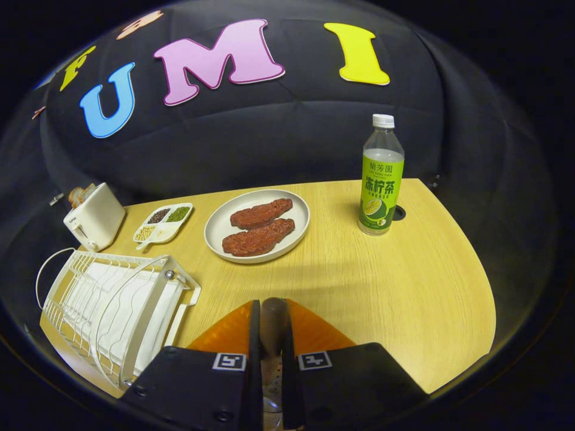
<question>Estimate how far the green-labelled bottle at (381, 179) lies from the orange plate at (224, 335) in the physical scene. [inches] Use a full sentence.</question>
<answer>The distance of the orange plate at (224, 335) from the green-labelled bottle at (381, 179) is about 10.2 inches.</answer>
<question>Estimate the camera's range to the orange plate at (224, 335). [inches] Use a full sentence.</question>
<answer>Seen from the camera, the orange plate at (224, 335) lies at a depth of 3.3 inches.</answer>
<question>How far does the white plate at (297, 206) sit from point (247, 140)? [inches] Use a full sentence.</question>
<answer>The actual distance between point (247, 140) and the white plate at (297, 206) is close to 11.1 inches.</answer>
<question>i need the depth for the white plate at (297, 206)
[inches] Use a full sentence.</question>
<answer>The white plate at (297, 206) appears at a camera distance of 14.9 inches.</answer>
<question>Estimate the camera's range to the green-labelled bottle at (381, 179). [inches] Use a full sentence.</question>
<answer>Seen from the camera, the green-labelled bottle at (381, 179) lies at a depth of 9.4 inches.</answer>
